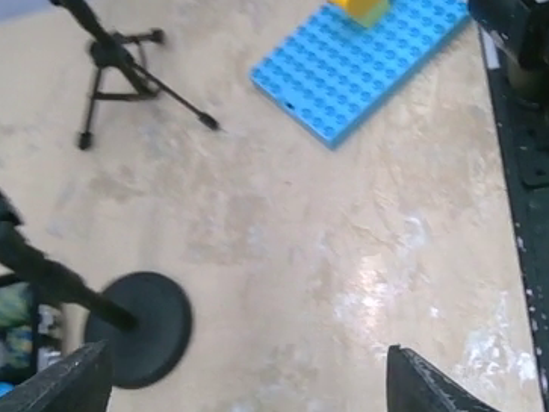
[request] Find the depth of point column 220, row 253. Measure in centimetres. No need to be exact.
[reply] about 61 cm
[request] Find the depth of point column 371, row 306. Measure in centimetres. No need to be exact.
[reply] about 54 cm
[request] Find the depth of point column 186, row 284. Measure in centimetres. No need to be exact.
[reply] about 61 cm
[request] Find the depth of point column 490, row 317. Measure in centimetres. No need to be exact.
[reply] about 51 cm
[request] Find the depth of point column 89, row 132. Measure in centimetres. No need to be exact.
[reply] about 71 cm
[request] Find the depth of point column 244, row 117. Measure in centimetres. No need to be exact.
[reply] about 68 cm
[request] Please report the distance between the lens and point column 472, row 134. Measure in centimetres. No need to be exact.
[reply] about 59 cm
